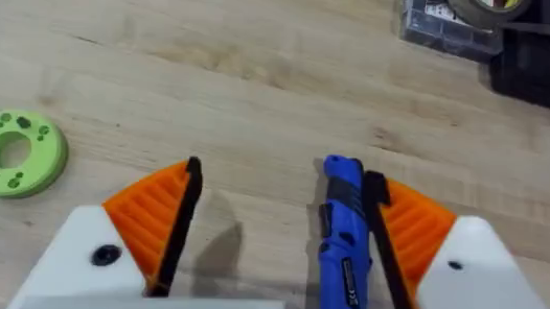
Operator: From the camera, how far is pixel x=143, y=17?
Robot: 18.2 inches.
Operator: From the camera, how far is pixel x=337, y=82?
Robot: 18.7 inches.
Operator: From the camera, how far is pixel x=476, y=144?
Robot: 18.8 inches.
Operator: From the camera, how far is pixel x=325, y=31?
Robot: 19.6 inches.
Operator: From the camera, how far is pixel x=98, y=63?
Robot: 17.0 inches.
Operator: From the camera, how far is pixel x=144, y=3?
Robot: 18.4 inches.
